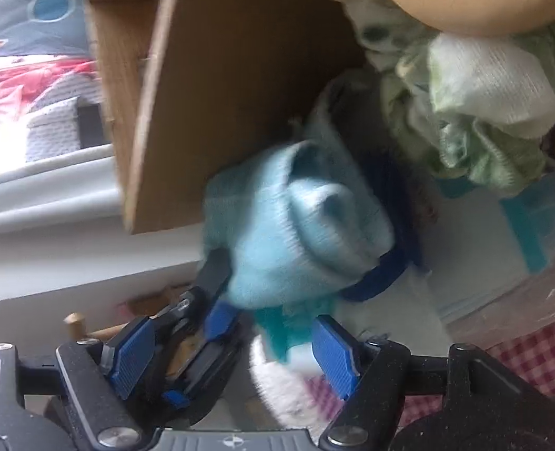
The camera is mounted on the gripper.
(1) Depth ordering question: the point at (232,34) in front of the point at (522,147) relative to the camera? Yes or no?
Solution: no
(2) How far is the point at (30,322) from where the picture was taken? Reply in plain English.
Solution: Close to 1.170 metres.
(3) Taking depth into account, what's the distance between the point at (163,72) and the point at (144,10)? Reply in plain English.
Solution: Estimated: 0.310 metres.
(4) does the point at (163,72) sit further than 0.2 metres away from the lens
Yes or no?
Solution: no
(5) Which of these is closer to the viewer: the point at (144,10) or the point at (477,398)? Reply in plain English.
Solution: The point at (477,398) is in front.
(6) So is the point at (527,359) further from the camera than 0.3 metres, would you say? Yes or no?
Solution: no
